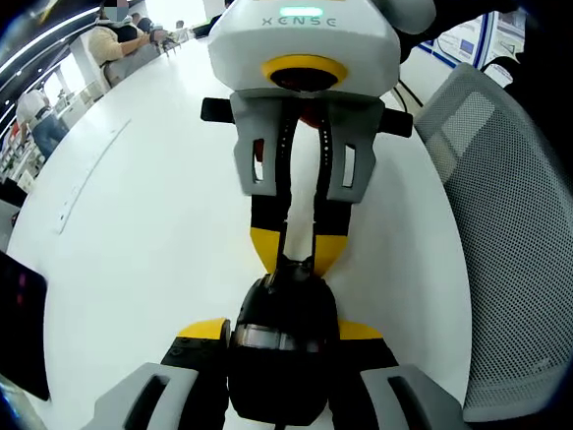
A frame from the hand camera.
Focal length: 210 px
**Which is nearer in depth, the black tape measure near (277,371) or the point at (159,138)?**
the black tape measure near (277,371)

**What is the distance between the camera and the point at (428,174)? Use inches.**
approximately 8.5 in

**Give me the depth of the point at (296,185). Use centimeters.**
approximately 21.2 cm

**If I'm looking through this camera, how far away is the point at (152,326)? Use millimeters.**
approximately 137 mm

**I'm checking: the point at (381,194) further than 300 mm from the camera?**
no

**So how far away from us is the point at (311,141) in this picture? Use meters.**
approximately 0.248 m

